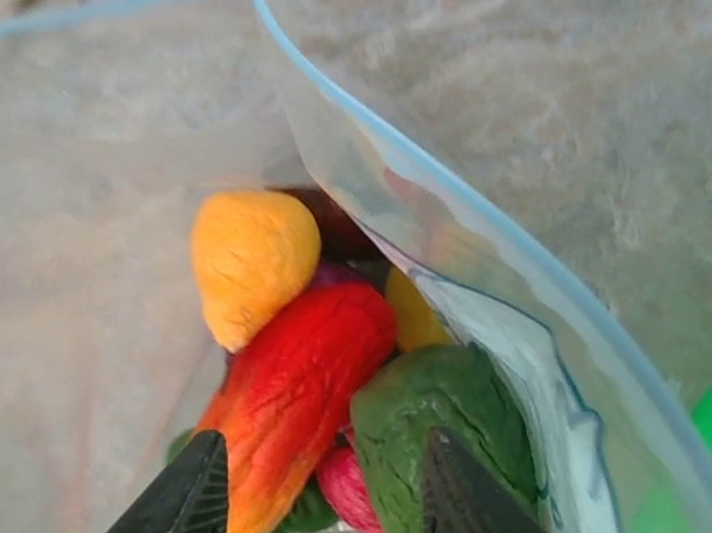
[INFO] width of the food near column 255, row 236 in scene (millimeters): 53
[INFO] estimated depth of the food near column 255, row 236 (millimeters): 248
